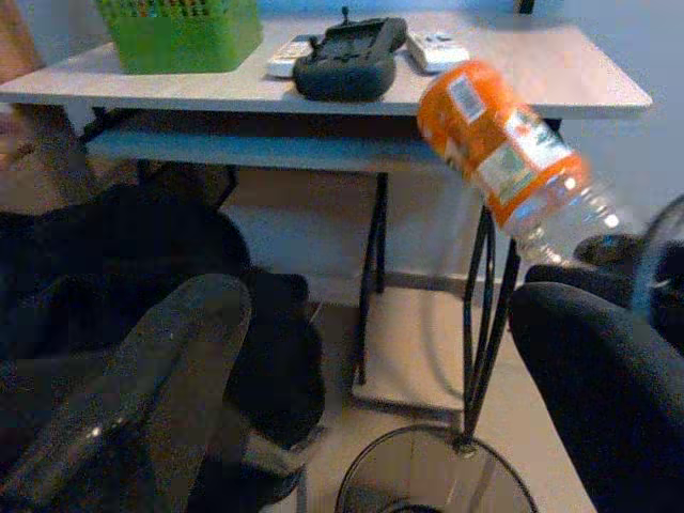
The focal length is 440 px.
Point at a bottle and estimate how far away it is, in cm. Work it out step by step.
Position in the image: (545, 198)
Edge pixels: (485, 201), (559, 136)
Apparent size = √((559 - 485)² + (201 - 136)²) = 98 px
Actual size ≈ 5.3 cm
Depth = focal length · actual size / apparent size = 440 · 5.3 / 98 = 23.8 cm
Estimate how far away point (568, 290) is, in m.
0.089
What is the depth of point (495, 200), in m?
0.247
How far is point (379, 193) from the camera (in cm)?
76.3
